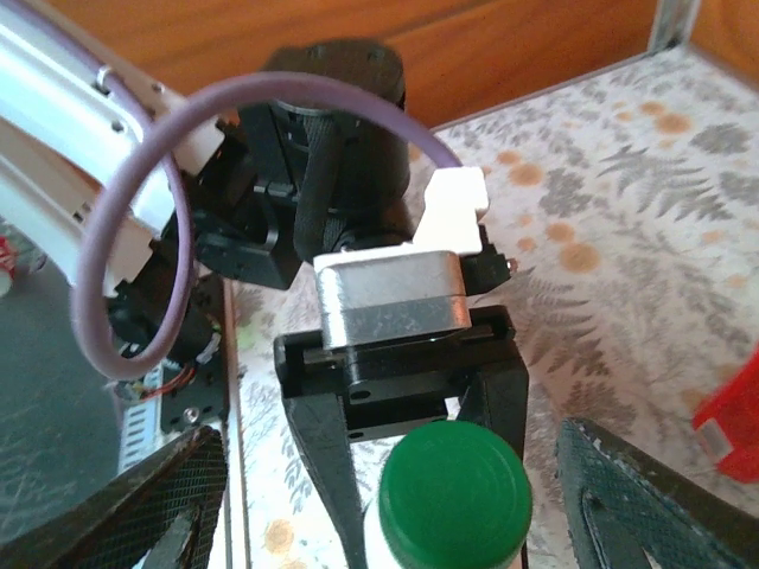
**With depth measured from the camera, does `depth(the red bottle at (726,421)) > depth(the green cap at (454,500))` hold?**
yes

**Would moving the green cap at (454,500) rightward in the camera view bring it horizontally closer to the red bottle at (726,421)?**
yes

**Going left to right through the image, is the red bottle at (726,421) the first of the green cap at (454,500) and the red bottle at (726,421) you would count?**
no

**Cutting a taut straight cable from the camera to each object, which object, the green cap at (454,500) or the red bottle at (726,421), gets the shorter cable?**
the green cap

